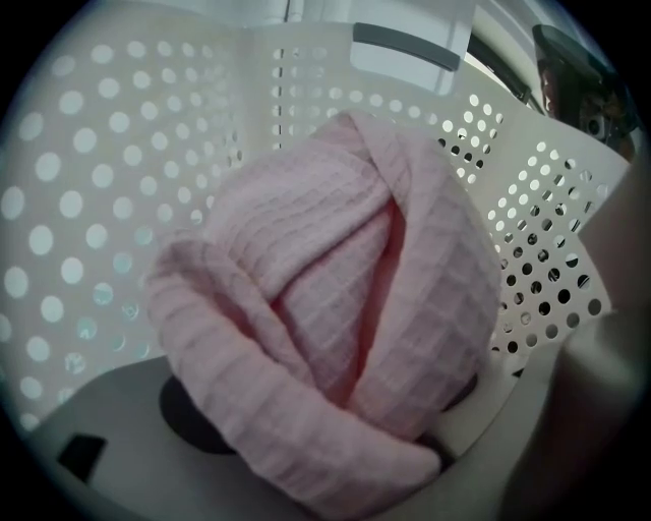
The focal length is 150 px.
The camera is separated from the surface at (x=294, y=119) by 45.3 centimetres.
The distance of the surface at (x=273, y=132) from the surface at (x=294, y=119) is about 10.1 centimetres.
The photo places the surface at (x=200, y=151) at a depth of 44.9 centimetres.
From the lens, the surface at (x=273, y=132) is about 48.7 centimetres away.
